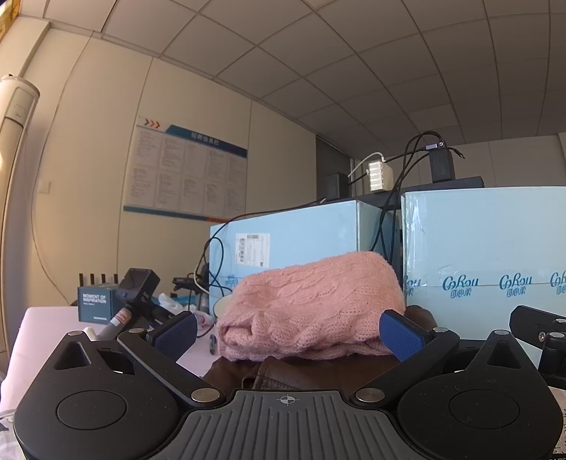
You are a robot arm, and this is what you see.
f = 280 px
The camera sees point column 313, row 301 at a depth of 28.3 centimeters.
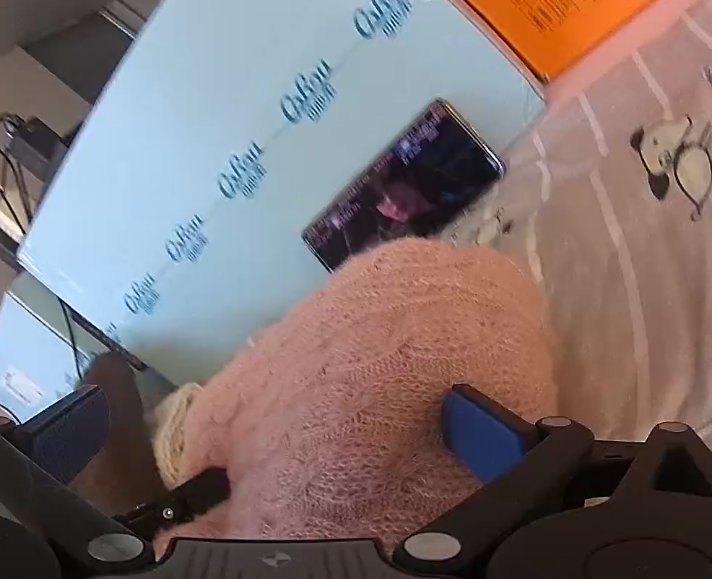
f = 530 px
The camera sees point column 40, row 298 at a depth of 56.6 centimeters.
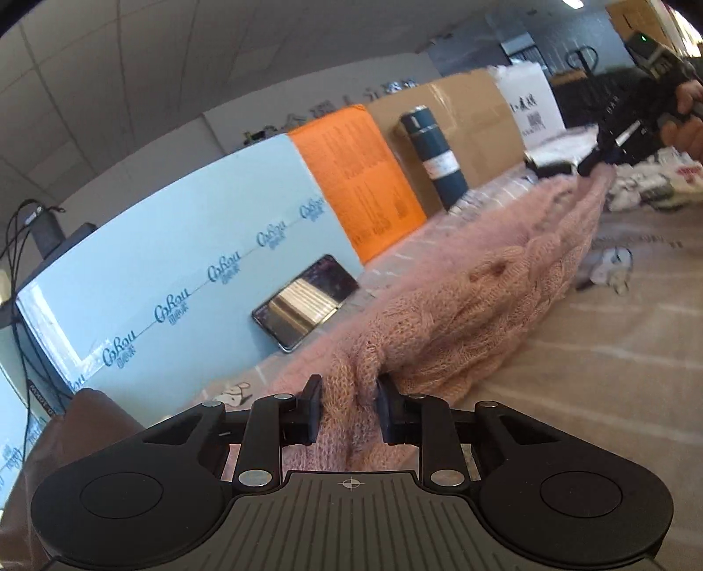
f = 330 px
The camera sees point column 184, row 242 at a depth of 36.9 centimeters.
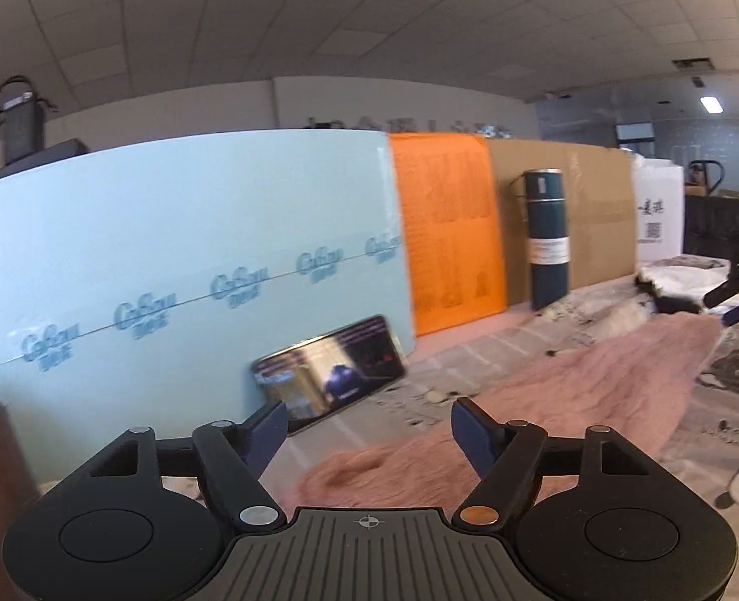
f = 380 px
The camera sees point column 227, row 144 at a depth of 29.0 centimeters.
